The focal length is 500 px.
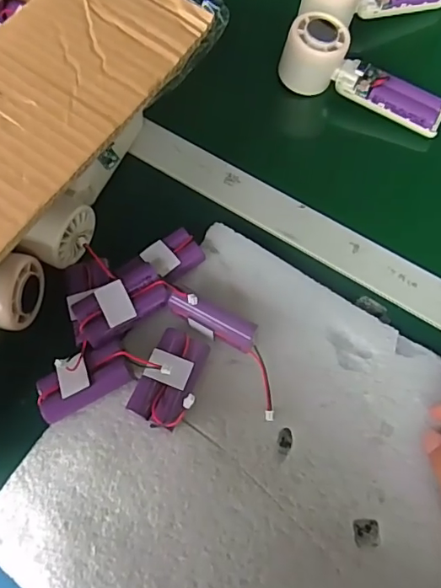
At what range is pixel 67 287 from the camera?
0.388 meters

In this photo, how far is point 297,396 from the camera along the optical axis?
363mm

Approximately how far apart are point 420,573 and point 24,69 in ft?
1.265

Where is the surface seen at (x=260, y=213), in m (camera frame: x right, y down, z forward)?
(0.035, -0.071, 0.435)

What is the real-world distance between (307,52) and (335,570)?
16.36 inches

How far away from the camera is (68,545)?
1.069ft

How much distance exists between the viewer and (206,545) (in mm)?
326

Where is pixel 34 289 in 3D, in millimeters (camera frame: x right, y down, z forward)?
(-141, -4, 380)

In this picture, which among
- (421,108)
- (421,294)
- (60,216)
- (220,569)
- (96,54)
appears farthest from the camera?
(421,108)

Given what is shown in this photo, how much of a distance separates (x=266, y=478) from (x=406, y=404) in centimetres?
11.3

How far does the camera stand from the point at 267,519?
332 millimetres

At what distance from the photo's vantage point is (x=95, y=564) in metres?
0.322

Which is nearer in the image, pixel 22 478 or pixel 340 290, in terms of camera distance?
pixel 22 478

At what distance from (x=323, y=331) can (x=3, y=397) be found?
24.2 cm

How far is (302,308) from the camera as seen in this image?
386mm

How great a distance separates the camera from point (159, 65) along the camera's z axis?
0.288 meters

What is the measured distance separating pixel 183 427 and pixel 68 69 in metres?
0.241

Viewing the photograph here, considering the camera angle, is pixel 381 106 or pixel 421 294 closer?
pixel 421 294

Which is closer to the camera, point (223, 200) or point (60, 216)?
point (60, 216)

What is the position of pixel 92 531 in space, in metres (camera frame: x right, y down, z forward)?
(-0.083, 0.153, 0.329)

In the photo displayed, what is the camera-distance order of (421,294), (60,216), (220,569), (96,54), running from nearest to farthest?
(96,54) → (220,569) → (60,216) → (421,294)

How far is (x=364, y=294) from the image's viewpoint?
0.404 m

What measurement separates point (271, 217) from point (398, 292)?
0.122m
